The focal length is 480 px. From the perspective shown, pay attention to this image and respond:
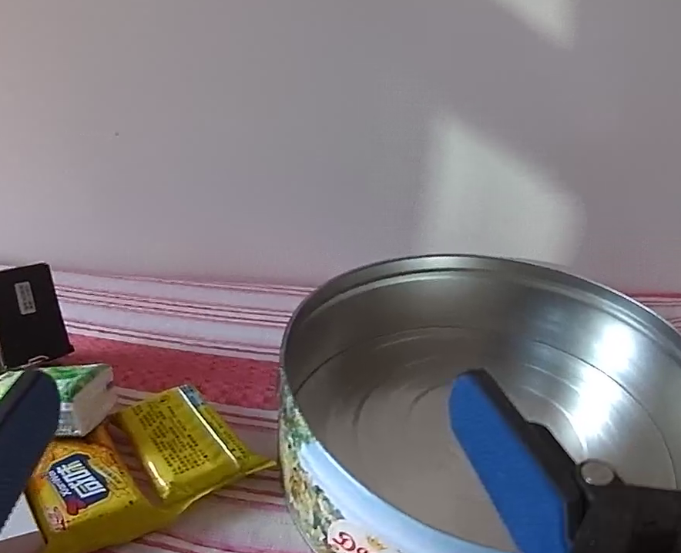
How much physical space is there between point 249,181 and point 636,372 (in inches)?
14.00

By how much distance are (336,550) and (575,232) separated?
38.7 centimetres

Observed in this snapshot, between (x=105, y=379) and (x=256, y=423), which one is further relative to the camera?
(x=256, y=423)

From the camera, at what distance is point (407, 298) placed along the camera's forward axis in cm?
34.8

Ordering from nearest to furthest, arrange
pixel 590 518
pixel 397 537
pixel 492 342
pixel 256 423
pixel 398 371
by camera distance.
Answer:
pixel 590 518
pixel 397 537
pixel 256 423
pixel 398 371
pixel 492 342

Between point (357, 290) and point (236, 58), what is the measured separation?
0.216 meters

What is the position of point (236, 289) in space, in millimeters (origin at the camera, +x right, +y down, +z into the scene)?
(-92, 13, 416)

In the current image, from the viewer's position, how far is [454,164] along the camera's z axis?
403mm

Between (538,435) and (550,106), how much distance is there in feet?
1.253

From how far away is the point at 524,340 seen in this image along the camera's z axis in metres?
0.353

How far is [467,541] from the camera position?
0.431 feet

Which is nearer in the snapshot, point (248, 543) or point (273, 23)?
point (248, 543)

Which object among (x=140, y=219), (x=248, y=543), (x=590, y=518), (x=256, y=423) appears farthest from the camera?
(x=140, y=219)

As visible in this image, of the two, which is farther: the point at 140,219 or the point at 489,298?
the point at 140,219

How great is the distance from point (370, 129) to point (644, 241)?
33.4 centimetres

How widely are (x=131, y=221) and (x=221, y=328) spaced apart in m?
0.149

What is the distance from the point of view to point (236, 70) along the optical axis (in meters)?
0.359

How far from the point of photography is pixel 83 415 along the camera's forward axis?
203 mm

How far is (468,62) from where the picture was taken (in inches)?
14.38

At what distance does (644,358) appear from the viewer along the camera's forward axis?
0.291 meters

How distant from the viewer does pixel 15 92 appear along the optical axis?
348mm

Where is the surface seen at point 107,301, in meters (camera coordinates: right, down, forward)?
(-0.201, 0.025, 0.374)

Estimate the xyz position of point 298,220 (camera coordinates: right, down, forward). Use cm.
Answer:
(-3.7, -5.0, 41.9)
